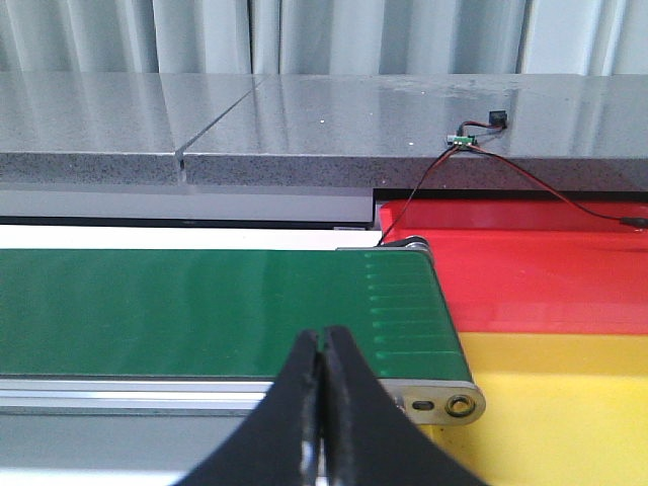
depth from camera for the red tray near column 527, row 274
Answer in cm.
49.5 centimetres
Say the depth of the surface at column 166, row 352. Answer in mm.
292 millimetres
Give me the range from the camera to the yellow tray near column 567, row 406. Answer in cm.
34.0 centimetres
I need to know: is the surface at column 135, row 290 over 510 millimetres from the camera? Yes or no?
no
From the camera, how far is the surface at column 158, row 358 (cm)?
28.8 centimetres
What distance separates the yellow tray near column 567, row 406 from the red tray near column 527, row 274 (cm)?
17.6 centimetres
